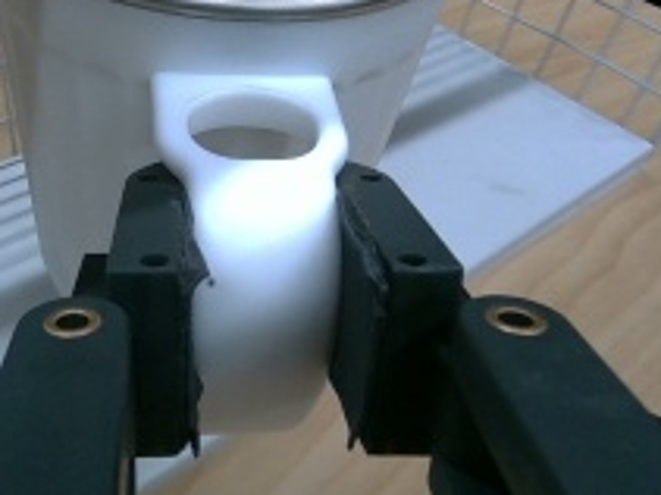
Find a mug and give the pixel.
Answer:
(217, 61)
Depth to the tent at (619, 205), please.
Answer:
I can't spot any tent.
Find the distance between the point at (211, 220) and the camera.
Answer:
roughly 8.8 centimetres
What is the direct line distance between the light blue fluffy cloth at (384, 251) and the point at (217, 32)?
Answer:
There isn't a light blue fluffy cloth in this view.
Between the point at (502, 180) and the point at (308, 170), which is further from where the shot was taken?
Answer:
the point at (502, 180)
